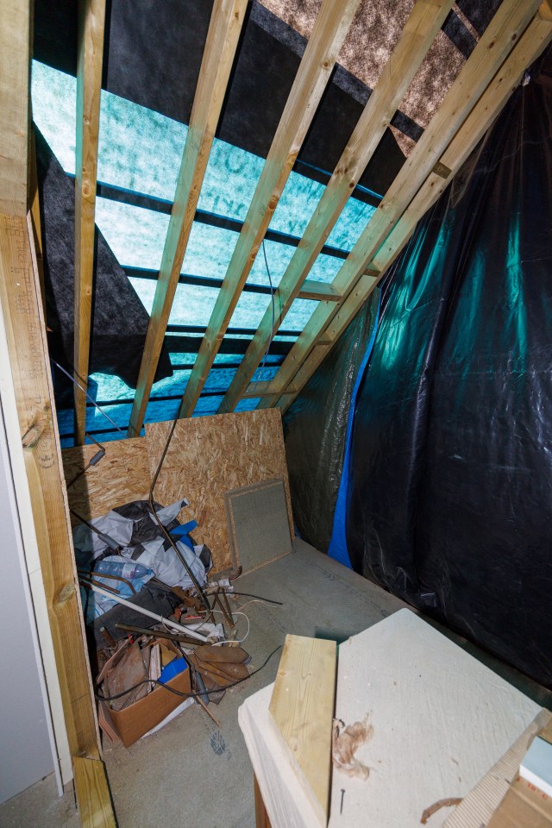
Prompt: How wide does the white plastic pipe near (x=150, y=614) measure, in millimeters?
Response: approx. 28 mm

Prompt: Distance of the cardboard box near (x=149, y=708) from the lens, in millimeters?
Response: approx. 1690 mm

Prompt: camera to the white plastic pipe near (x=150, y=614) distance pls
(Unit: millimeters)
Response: approx. 1947 mm

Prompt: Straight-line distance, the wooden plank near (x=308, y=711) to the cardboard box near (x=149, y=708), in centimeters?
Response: approx. 112 cm

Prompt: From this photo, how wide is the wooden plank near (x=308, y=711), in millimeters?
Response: approx. 139 mm

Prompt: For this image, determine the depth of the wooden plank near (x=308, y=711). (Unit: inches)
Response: approx. 36 in

